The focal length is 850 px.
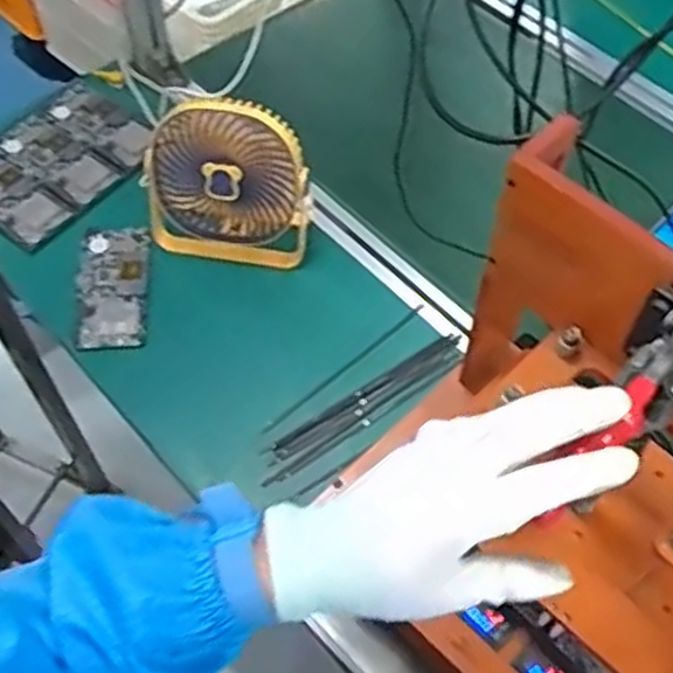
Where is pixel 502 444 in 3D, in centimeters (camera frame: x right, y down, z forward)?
(8.0, 5.2, 41.0)

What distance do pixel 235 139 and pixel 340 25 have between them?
1.613ft

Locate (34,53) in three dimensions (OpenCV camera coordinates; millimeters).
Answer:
(-705, -661, 2000)

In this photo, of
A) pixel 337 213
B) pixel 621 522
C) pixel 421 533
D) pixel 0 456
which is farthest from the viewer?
pixel 0 456

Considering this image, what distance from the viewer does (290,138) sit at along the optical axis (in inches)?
32.69

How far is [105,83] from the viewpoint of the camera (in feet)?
3.47

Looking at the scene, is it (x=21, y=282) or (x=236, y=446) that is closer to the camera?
(x=236, y=446)

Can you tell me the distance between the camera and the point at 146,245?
909mm

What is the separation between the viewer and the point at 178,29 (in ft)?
4.61

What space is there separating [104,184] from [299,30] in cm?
41.3

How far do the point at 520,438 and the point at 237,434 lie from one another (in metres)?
0.44

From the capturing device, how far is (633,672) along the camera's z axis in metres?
0.57

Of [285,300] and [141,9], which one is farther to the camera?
[141,9]

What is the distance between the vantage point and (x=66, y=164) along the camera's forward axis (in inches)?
38.15

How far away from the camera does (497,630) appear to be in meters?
0.63

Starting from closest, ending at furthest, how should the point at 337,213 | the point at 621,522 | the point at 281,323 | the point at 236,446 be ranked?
the point at 621,522 → the point at 236,446 → the point at 281,323 → the point at 337,213

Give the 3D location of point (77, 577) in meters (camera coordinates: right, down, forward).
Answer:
(-0.124, 0.116, 0.407)

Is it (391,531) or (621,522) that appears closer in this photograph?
(391,531)

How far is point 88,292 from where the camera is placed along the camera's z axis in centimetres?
88.6

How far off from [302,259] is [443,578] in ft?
1.79

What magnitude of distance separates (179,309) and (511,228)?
42.7 centimetres

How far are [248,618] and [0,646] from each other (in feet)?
0.37

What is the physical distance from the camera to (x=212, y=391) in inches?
32.80
